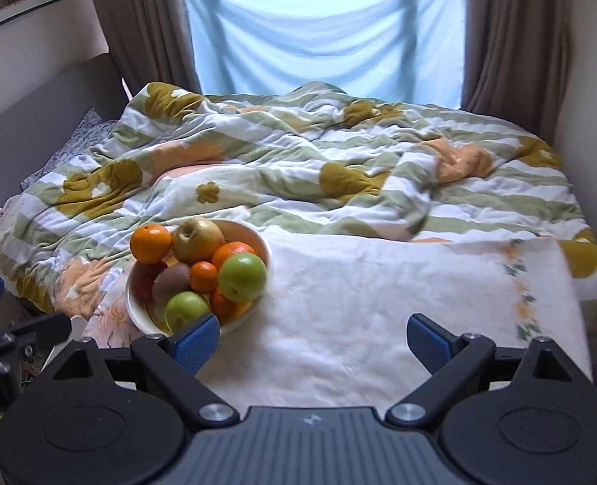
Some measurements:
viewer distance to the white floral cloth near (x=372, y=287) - 0.38 m
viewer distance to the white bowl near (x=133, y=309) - 0.36 m
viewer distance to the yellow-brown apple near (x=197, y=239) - 0.39 m
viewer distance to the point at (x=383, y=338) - 0.33 m
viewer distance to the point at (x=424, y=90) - 1.33 m
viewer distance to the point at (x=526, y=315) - 0.32 m
